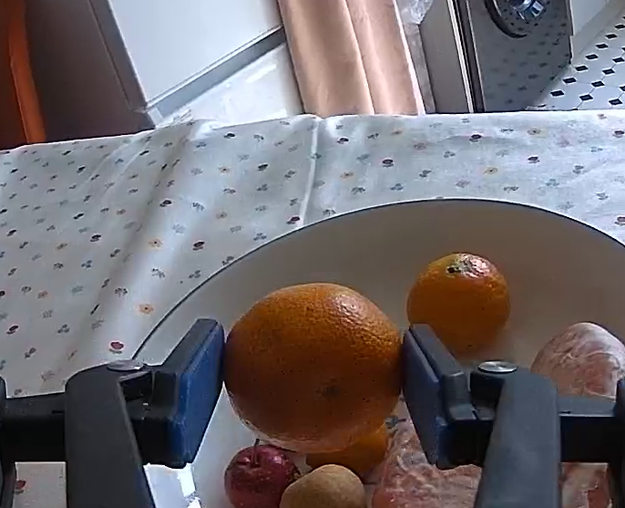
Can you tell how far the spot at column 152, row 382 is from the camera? Relative to the camera, the spot at column 152, row 382 sits at a depth of 0.105 m.
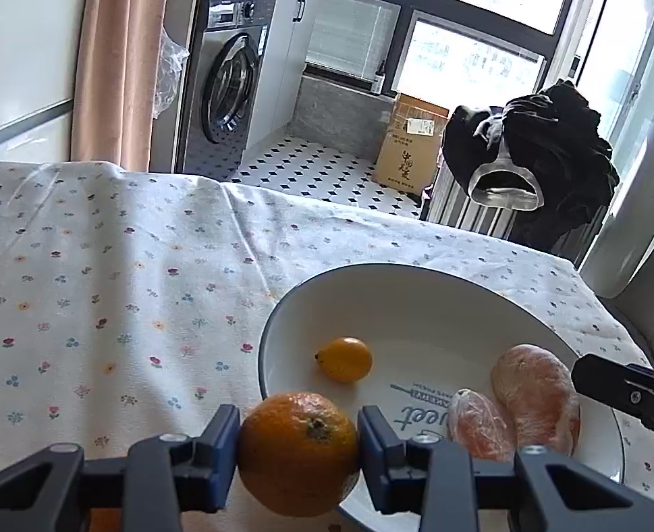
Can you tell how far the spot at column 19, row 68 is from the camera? Relative to the camera, the spot at column 19, row 68 sits at a depth of 0.785 m.
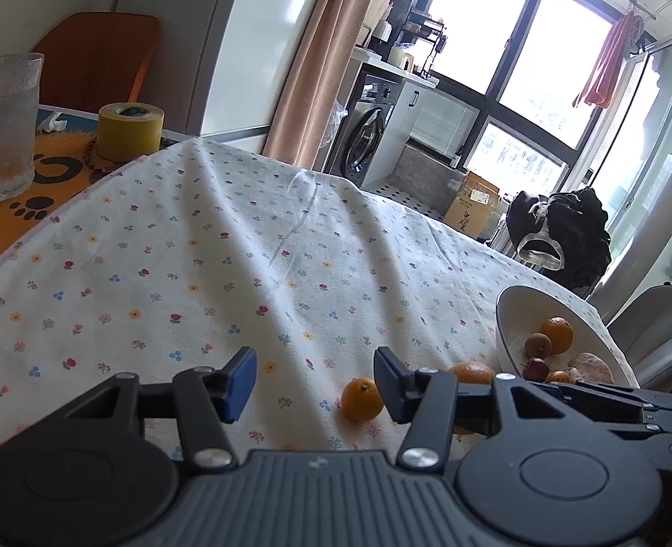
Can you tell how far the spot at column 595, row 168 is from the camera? Relative to the camera, the spot at column 595, row 168 sits at a depth of 1.828 m.
